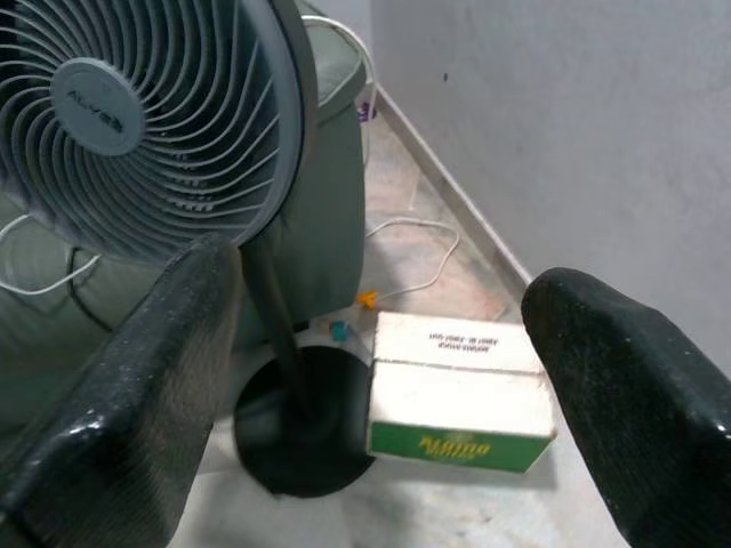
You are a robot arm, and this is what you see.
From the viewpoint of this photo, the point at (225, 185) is 0.32 m away.
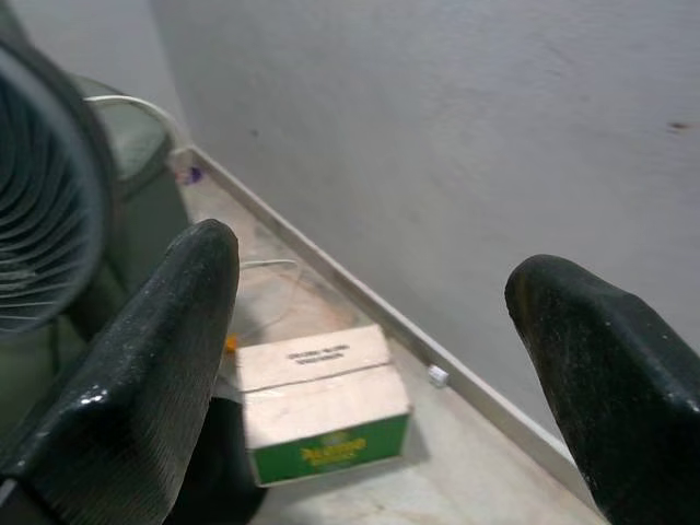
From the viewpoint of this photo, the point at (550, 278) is 0.09 m away.
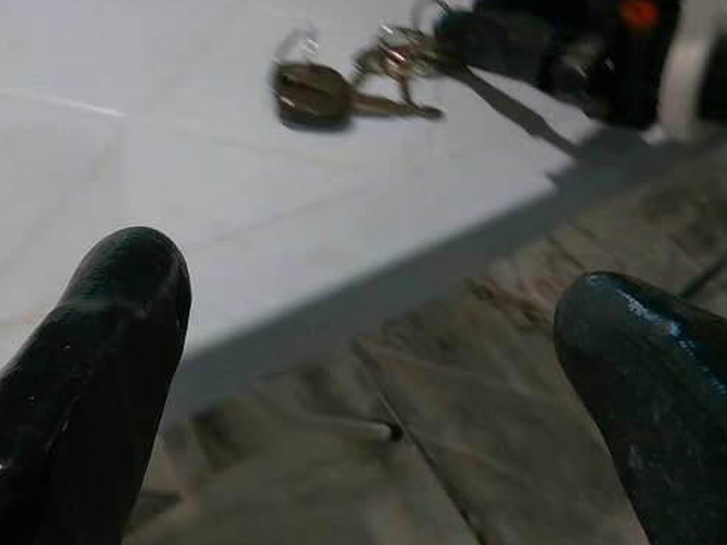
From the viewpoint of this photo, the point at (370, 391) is 0.99 m away.
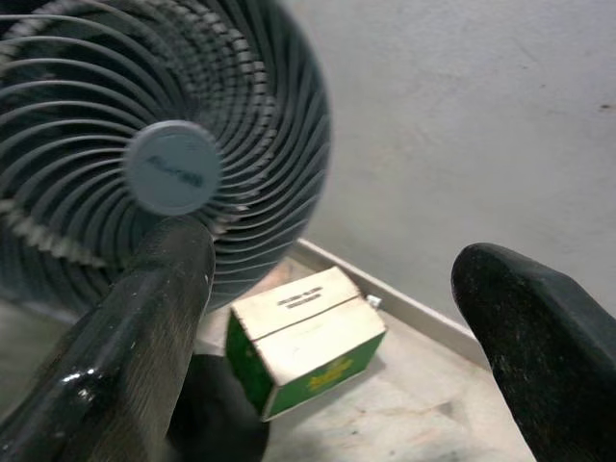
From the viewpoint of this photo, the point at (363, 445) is 0.81 m away.
